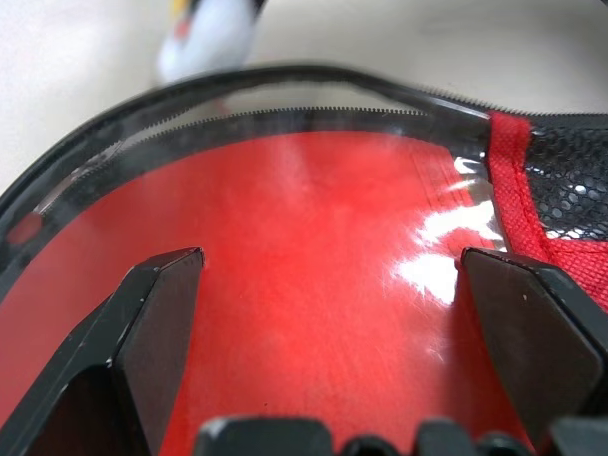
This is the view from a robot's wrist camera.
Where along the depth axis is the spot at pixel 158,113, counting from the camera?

Along the camera's viewing axis, the spot at pixel 158,113 is 11.7 cm out.

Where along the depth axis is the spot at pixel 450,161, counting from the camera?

Along the camera's viewing axis, the spot at pixel 450,161 is 11.4 cm out.

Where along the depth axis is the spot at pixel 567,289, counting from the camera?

Along the camera's viewing axis, the spot at pixel 567,289 is 7.0 cm out.

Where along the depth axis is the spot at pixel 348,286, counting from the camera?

Along the camera's viewing axis, the spot at pixel 348,286 is 10.2 cm out.

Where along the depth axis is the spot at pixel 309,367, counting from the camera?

Along the camera's viewing axis, the spot at pixel 309,367 is 9.2 cm out.

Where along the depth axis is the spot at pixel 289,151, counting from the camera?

Along the camera's viewing axis, the spot at pixel 289,151 is 12.1 cm out.

